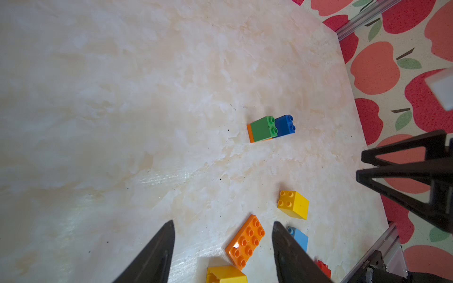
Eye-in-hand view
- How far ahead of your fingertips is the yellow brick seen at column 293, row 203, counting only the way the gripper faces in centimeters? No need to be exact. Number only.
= 13
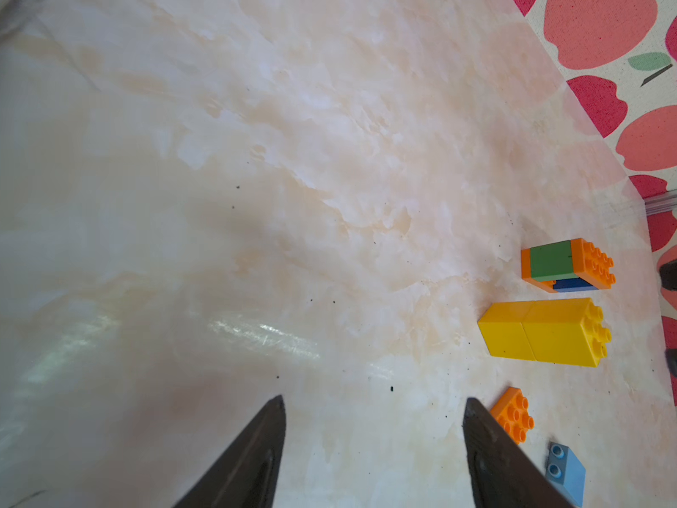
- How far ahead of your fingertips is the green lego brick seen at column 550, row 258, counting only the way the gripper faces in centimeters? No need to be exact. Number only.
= 19
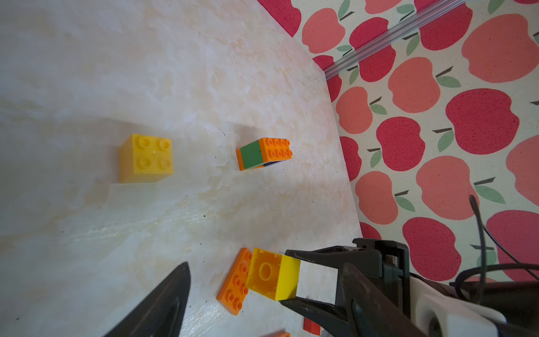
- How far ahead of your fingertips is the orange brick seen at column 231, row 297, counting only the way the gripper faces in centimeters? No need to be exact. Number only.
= 7
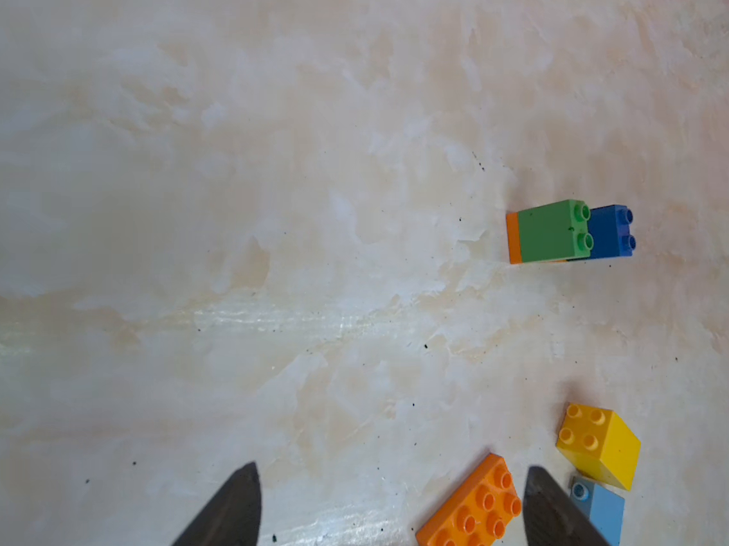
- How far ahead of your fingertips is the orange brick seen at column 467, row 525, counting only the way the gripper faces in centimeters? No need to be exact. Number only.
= 8
